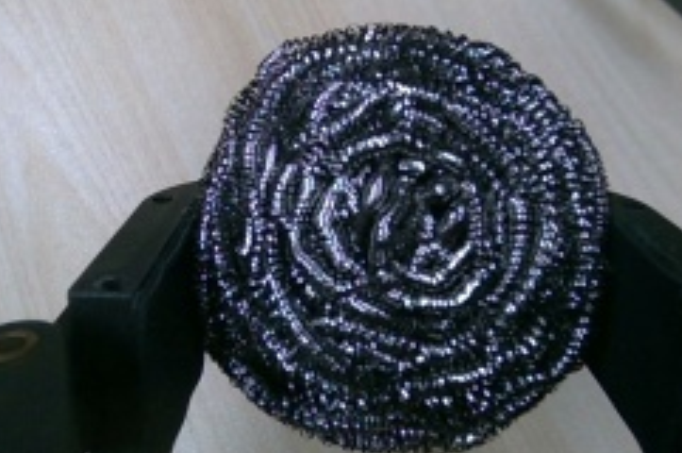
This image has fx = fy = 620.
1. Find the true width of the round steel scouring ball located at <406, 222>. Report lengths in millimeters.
46 mm
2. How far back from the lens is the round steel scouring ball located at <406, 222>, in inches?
2.7 in
